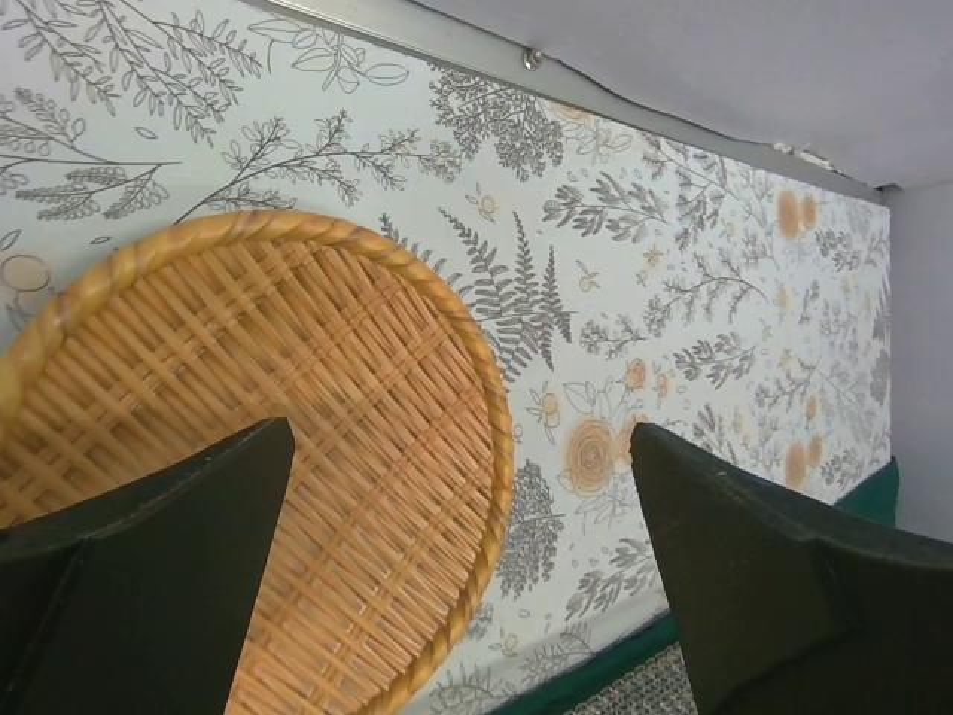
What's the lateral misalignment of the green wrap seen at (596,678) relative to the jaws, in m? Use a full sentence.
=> The off-center distance of the green wrap seen at (596,678) from the gripper centerline is 0.071 m to the right.
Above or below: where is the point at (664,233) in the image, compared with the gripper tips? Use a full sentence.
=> The point at (664,233) appears above the gripper tips in the image.
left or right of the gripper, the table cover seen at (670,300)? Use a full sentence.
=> In the photo, the table cover seen at (670,300) is found to the right of the gripper.
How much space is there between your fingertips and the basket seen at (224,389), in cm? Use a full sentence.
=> The separation between the fingertips and the basket seen at (224,389) measures 7.9 cm.
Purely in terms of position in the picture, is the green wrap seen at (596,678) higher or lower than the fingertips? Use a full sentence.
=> The green wrap seen at (596,678) is lower in the picture.
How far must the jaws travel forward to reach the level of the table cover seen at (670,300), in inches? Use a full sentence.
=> Moving straight along its axis, the tool tip reaches the level of the table cover seen at (670,300) after 6.9 in.
